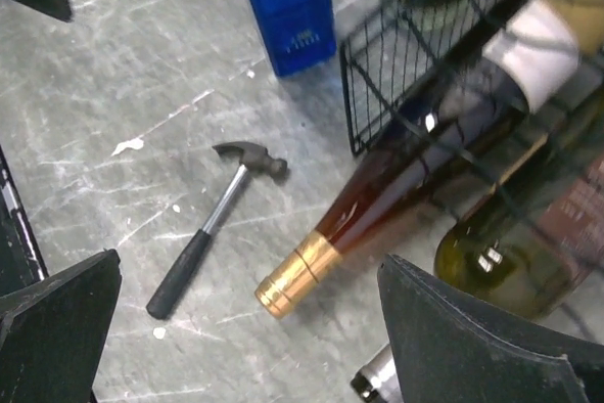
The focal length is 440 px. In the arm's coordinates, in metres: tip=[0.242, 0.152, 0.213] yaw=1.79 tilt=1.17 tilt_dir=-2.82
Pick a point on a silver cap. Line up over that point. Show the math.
Silver cap: at (381, 376)
Where the gripper would land: (318, 306)
Offset right in the picture ~ 0.043 m
Offset up in the picture ~ -0.045 m
Picture right, in the arm's axes = (cos(yaw), sin(yaw)) = (cos(1.79), sin(1.79)) = (-0.217, 0.976)
Picture up, in the arm's axes = (-sin(yaw), cos(yaw)) = (-0.976, -0.217)
Move = offset right * picture right + offset up * picture up = 0.043 * (-0.217, 0.976) + (-0.045) * (-0.976, -0.217) = (0.035, 0.052) m
Target = tip + move = (0.242, 0.152) + (0.035, 0.052) = (0.277, 0.204) m
Length of the move = sqrt(0.035**2 + 0.052**2) = 0.063 m
Lined up before the move (within 0.02 m)? 0.063 >= 0.02, so no
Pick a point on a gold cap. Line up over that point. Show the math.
Gold cap: at (298, 274)
Where the gripper would land: (318, 306)
Offset right in the picture ~ -0.006 m
Offset up in the picture ~ 0.018 m
Picture right, in the arm's axes = (cos(yaw), sin(yaw)) = (cos(1.79), sin(1.79)) = (-0.217, 0.976)
Picture up, in the arm's axes = (-sin(yaw), cos(yaw)) = (-0.976, -0.217)
Move = offset right * picture right + offset up * picture up = -0.006 * (-0.217, 0.976) + 0.018 * (-0.976, -0.217) = (-0.016, -0.010) m
Target = tip + move = (0.242, 0.152) + (-0.016, -0.010) = (0.226, 0.142) m
Length of the move = sqrt((-0.016)**2 + (-0.010)**2) = 0.019 m
Lined up before the move (within 0.02 m)? 0.019 < 0.02, so yes
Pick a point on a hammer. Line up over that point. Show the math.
Hammer: at (191, 255)
Where the gripper would land: (318, 306)
Offset right in the picture ~ -0.101 m
Offset up in the picture ~ 0.042 m
Picture right, in the arm's axes = (cos(yaw), sin(yaw)) = (cos(1.79), sin(1.79)) = (-0.217, 0.976)
Picture up, in the arm's axes = (-sin(yaw), cos(yaw)) = (-0.976, -0.217)
Move = offset right * picture right + offset up * picture up = -0.101 * (-0.217, 0.976) + 0.042 * (-0.976, -0.217) = (-0.019, -0.108) m
Target = tip + move = (0.242, 0.152) + (-0.019, -0.108) = (0.223, 0.044) m
Length of the move = sqrt((-0.019)**2 + (-0.108)**2) = 0.110 m
Lined up before the move (within 0.02 m)? 0.110 >= 0.02, so no
